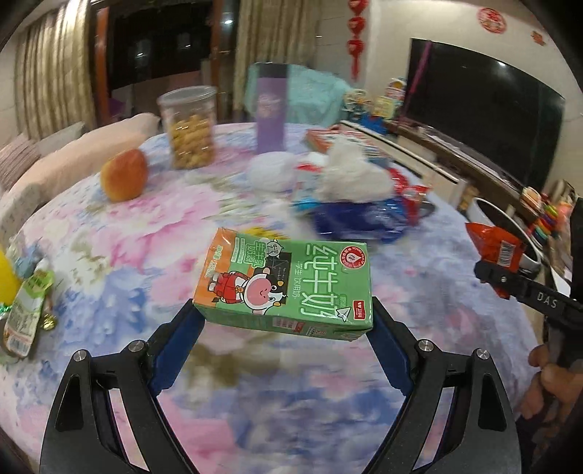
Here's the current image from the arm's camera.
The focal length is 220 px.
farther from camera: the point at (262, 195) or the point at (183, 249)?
the point at (262, 195)

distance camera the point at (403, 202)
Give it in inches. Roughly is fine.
~9 inches

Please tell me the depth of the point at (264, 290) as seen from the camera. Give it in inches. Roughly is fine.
~4 inches

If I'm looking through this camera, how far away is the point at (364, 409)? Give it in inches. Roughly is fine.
~5 inches

